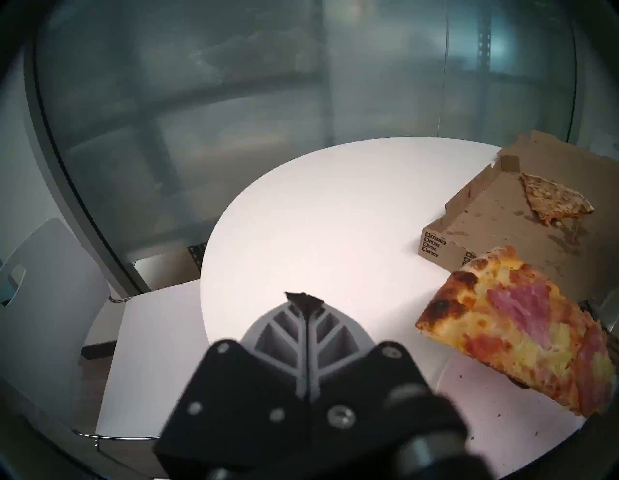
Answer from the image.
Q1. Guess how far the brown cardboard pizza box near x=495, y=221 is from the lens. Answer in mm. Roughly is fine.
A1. 366 millimetres

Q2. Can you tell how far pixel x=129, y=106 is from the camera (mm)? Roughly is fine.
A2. 592 millimetres

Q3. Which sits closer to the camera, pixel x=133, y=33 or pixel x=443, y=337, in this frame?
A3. pixel x=443, y=337

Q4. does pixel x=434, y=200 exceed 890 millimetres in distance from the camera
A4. no

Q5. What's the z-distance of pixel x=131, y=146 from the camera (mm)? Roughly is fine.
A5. 656 millimetres

